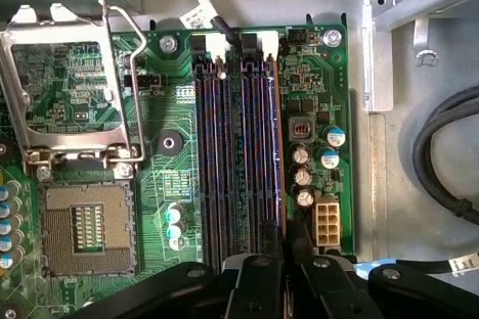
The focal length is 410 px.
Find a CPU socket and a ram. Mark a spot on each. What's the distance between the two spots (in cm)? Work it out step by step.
CPU socket: at (82, 227), depth ≈ 17.9 cm
Ram: at (275, 145), depth ≈ 17.0 cm
Gap in the image plane ≈ 9.3 cm
Depth gap = 17.9 − 17.0 = 0.9 cm
Straight-line distance = √(gap in the image plane² + depth gap²) = √(9.3² + 0.9²) = 9.3 cm
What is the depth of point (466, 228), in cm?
19.4
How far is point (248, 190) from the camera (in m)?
0.17
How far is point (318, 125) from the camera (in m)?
0.18
